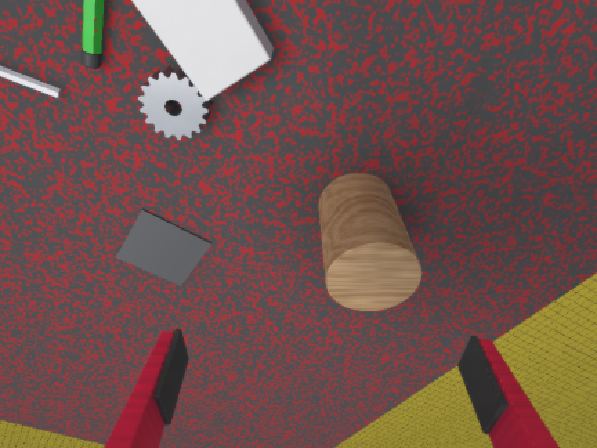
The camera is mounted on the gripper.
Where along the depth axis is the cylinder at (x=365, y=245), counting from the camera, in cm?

Its depth is about 20.6cm.

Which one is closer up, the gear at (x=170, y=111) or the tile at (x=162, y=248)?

Going with the gear.

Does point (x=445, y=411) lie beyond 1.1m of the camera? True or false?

True

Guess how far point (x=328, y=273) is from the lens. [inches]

8.6in from the camera.

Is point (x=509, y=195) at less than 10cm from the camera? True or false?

False

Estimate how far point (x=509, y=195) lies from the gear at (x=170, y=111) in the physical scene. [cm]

It comes to 25.7cm.

